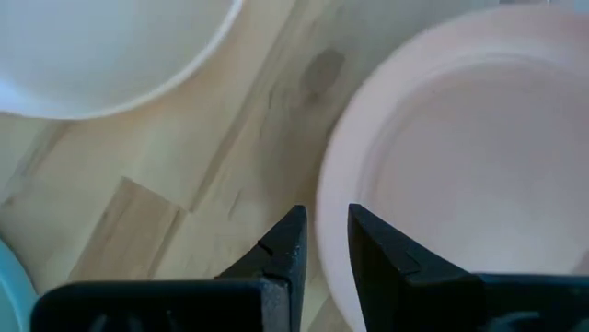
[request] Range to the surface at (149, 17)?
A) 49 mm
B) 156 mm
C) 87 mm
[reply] B
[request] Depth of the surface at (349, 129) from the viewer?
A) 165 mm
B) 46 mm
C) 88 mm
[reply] A
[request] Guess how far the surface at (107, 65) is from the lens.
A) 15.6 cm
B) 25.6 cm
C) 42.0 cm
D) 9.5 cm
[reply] A
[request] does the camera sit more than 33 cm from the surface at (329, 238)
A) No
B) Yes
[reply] A
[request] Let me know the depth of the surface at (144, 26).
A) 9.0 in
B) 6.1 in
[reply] B
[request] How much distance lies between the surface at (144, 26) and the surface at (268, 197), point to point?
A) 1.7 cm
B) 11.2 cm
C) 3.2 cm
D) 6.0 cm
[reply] B
